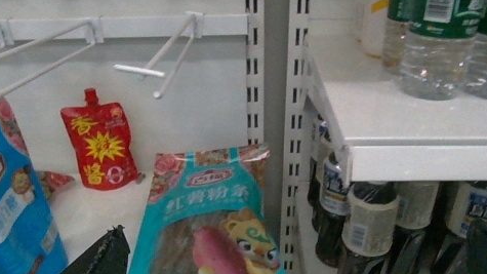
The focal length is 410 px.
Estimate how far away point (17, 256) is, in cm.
45.5
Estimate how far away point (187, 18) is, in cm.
59.8
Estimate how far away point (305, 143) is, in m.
0.747
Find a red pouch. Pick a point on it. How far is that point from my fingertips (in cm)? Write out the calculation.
Where the fingertips would meet: at (292, 245), depth ~ 10.0 cm
Red pouch: at (96, 127), depth ~ 65.5 cm
Forward = object depth - fingertip depth = 65.5 - 10.0 = 55.5 cm
Right of the fingertips ~ -26.2 cm
Down from the fingertips ~ -6.2 cm
Straight-line distance = sqrt(forward**2 + right**2 + down**2) = sqrt(55.5**2 + (-26.2)**2 + (-6.2)**2) = 61.7 cm
